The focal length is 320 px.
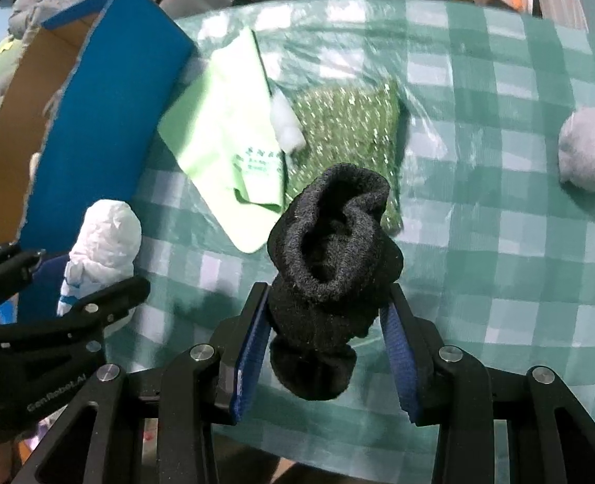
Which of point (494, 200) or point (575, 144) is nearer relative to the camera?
point (575, 144)

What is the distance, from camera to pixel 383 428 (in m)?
0.191

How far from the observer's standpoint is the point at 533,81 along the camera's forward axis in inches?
6.79

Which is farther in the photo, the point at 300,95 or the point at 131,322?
the point at 131,322

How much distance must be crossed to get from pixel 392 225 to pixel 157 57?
250mm

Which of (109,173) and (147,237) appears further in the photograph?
(147,237)

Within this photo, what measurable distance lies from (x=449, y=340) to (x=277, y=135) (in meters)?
0.178

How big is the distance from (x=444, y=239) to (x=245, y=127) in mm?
170

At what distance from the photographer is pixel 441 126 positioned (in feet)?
0.642

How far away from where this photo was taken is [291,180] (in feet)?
0.706

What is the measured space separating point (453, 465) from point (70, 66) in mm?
525

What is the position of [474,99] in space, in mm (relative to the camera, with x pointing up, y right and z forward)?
(100, 125, 189)

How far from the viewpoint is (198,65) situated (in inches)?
10.56

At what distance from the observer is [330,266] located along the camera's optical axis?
0.308ft

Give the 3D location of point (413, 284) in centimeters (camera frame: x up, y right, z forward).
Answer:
(-2.8, 7.3, 19.5)

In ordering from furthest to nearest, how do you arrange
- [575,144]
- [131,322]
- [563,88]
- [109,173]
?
1. [131,322]
2. [109,173]
3. [563,88]
4. [575,144]

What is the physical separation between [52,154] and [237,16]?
21.6 cm

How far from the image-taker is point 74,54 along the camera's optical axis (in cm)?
31.2

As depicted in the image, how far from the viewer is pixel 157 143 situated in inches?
10.77

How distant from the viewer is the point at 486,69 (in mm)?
186

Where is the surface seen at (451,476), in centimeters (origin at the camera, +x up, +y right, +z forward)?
(-4.4, 2.6, 4.2)

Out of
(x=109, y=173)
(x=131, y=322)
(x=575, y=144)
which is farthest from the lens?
(x=131, y=322)

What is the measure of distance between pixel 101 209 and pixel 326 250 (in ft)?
0.439
